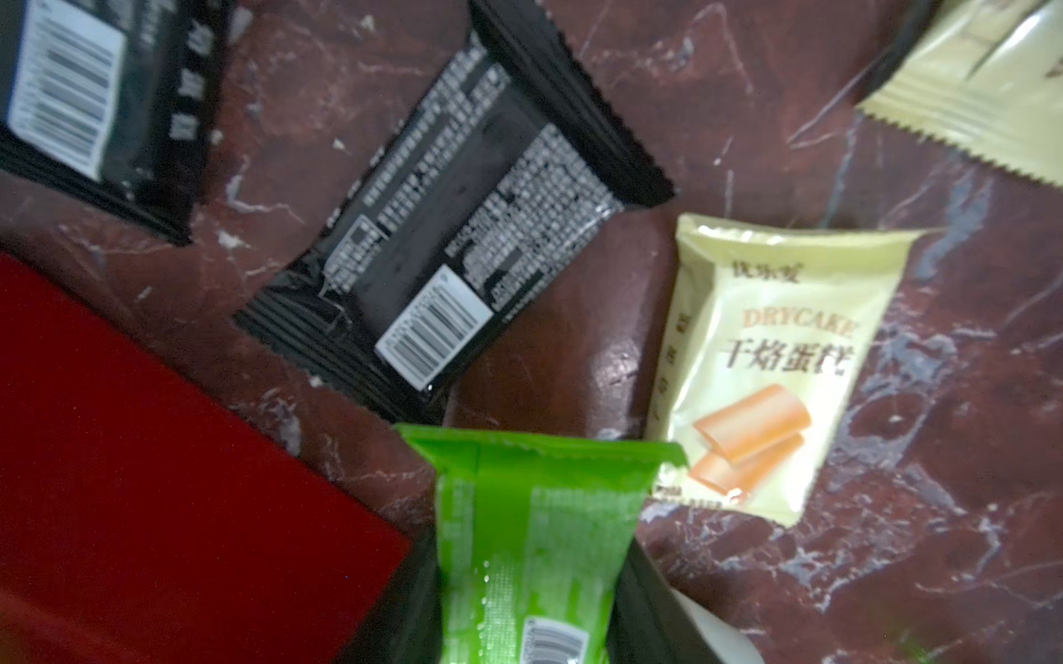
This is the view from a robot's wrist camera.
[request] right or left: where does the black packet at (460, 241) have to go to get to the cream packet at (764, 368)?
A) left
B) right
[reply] B
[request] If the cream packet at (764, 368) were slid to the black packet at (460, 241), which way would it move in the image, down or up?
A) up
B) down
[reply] A
